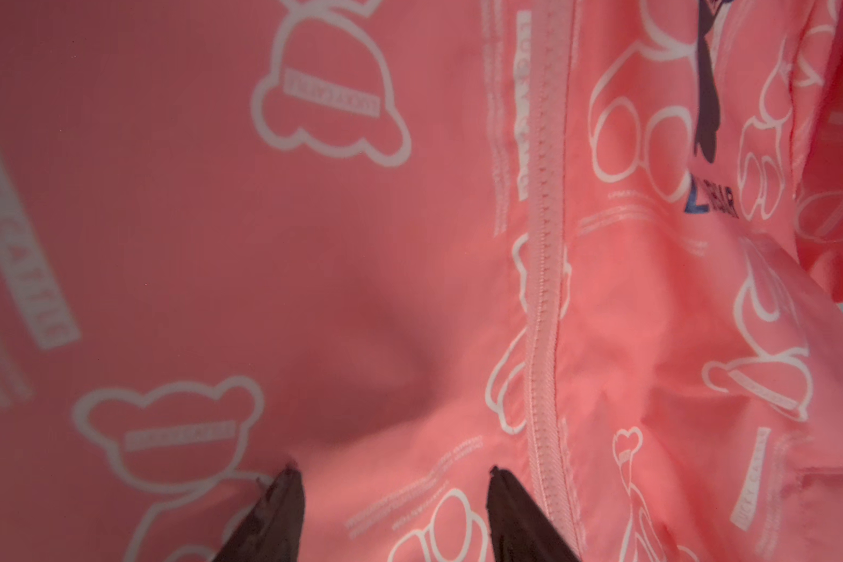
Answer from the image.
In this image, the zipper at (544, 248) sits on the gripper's right.
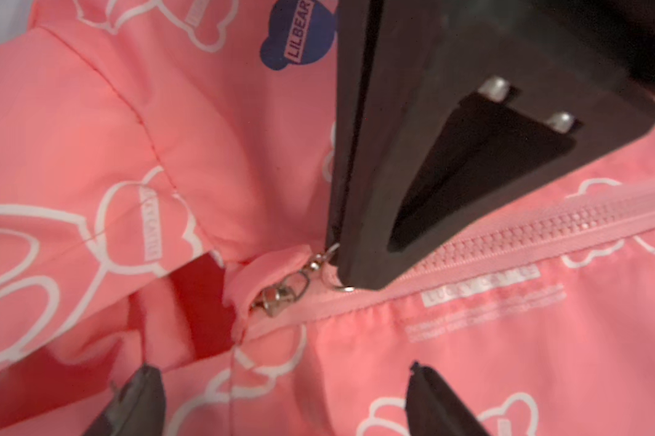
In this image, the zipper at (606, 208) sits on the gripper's right.
